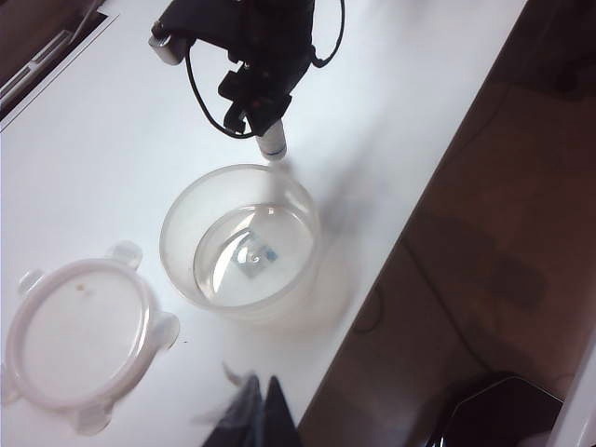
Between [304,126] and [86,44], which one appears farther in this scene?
[86,44]

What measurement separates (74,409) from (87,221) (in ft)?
0.702

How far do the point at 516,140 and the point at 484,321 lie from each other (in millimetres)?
612

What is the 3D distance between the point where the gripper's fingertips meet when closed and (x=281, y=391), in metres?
0.339

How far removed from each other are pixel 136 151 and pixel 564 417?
55.7 centimetres

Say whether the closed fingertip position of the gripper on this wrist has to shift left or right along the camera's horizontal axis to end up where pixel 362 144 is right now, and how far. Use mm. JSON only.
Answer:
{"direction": "right", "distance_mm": 80}

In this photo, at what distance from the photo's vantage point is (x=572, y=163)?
1.305m

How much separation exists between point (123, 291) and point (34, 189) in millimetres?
202

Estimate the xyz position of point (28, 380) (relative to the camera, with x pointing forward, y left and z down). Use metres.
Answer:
(0.439, 0.288, 0.161)

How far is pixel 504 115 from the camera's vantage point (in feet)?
4.632

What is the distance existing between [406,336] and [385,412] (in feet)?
0.649

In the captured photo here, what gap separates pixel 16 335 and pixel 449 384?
957mm

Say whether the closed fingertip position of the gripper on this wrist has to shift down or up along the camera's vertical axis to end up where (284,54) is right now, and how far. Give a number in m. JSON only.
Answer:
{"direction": "up", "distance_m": 0.175}

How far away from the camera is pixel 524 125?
138.4cm

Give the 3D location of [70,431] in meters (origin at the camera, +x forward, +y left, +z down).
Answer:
(0.414, 0.230, 0.202)

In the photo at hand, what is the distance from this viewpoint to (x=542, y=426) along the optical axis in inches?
35.18

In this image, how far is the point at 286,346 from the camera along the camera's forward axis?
428mm

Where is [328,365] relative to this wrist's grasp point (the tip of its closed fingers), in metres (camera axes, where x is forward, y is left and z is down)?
(0.322, -0.031, 0.101)

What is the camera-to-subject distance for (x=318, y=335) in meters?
0.429

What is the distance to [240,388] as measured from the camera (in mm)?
416

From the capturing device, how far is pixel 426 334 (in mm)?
1133

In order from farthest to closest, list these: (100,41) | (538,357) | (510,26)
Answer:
(538,357), (100,41), (510,26)

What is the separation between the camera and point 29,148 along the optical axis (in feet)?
1.893

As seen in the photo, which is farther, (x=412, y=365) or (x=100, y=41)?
(x=412, y=365)

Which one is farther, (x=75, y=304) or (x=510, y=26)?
(x=510, y=26)

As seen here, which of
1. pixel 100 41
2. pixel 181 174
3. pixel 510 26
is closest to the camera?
pixel 181 174

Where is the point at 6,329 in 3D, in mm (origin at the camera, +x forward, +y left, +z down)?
(469, 332, 116)
